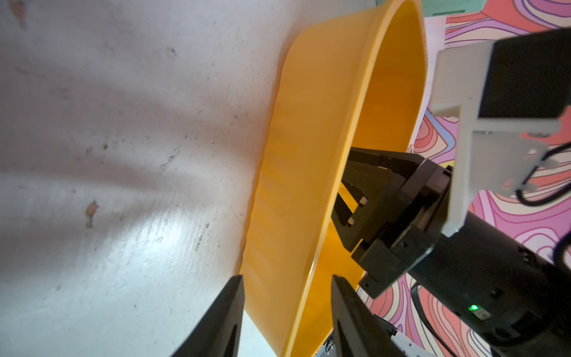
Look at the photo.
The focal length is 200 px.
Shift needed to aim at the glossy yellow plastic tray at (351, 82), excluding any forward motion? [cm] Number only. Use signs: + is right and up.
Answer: 3.0, 8.2
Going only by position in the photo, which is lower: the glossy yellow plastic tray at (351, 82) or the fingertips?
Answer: the fingertips
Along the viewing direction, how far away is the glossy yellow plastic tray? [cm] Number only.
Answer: 9.0
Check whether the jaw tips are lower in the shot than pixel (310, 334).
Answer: no
